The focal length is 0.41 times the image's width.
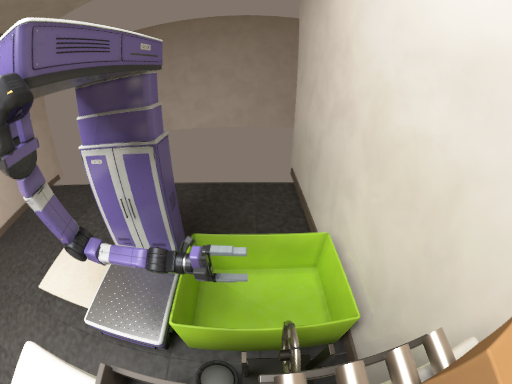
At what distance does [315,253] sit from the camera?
4.368 feet

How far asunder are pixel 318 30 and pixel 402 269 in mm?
1752

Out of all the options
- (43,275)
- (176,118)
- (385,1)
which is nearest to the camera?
(385,1)

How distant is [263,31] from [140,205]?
4522 millimetres

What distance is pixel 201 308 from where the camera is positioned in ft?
3.658

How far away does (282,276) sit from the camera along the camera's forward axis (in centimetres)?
134.7

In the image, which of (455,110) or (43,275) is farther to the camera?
(43,275)

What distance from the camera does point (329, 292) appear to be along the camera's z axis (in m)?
1.123

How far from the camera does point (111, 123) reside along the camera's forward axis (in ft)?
2.534

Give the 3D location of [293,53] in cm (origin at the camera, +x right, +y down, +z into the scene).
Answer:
(83.9, -309.7, 392.2)

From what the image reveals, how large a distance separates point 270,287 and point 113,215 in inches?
42.68

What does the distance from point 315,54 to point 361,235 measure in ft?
4.871

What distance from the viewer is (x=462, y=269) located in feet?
1.079

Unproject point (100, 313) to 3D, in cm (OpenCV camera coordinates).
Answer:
(-86.8, 67.8, 79.9)

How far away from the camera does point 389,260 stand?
0.684 m

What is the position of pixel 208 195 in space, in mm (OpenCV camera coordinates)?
(-516, 38, 2233)

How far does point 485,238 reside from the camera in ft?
0.883

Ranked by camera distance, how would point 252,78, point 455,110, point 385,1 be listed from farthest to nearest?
point 252,78 → point 385,1 → point 455,110

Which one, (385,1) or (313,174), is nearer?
(385,1)

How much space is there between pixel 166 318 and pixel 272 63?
481.0cm

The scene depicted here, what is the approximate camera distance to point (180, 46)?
372.3 cm

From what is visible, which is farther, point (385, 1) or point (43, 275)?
point (43, 275)

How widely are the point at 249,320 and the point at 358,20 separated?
1.762 m
